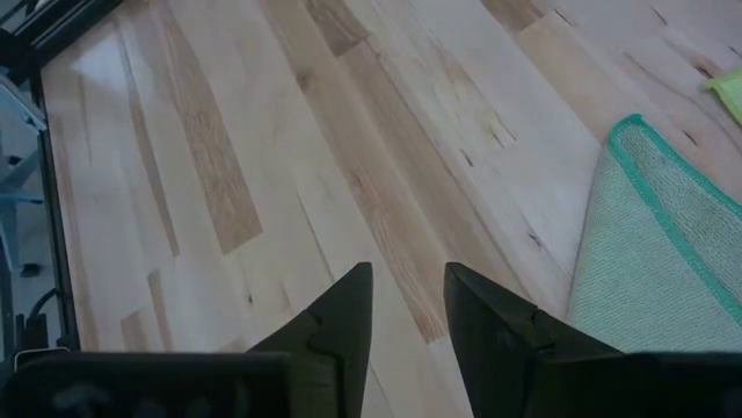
<question>Would cropping away the left half of this picture keep the part of the sage green towel near (655, 300) in view?</question>
<answer>Yes.</answer>
<question>If the gripper swept sideways toward the teal-stitched hem near (725, 296), which of its sides, left or right, would the gripper reach first, as seen from the camera?</question>
<answer>Left.</answer>
<question>Would a small rightward shift of the gripper, as seen by the wrist camera, take it away from or toward the teal-stitched hem near (725, 296)?</question>
<answer>Toward.</answer>
